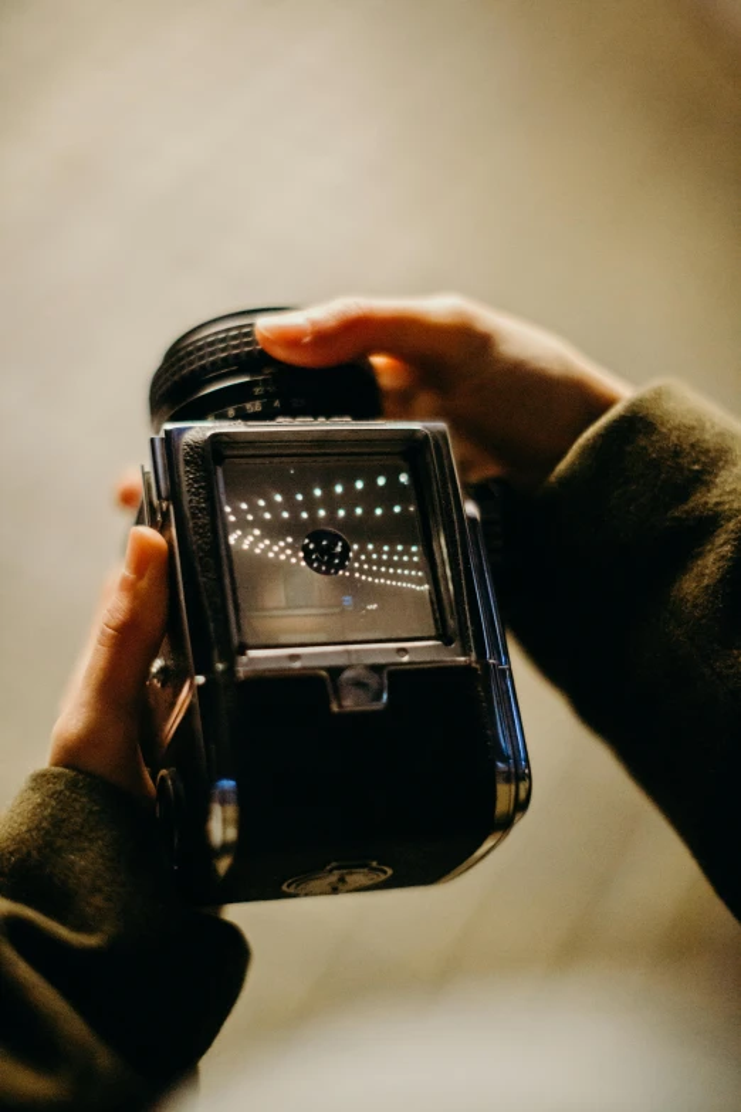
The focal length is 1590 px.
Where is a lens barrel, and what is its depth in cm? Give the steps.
Pixel: (251, 379)
Edge pixels: (158, 371), (379, 396)
Size in pixels = √((379 - 158)² + (396 - 371)²) = 222 px
True size ≈ 7.2 cm
Depth = focal length × true size / size in pixels = 1590 × 7.2 / 222 = 51.6 cm
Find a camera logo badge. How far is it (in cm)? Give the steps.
Pixel: (338, 879)
Edge pixels: (283, 888), (392, 869)
Size in pixels = √((392 - 283)² + (888 - 869)²) = 111 px
True size ≈ 3.3 cm
Depth = focal length × true size / size in pixels = 1590 × 3.3 / 111 = 47.3 cm
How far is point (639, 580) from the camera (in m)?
0.558
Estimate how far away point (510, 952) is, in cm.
73.9
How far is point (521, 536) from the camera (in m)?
0.591
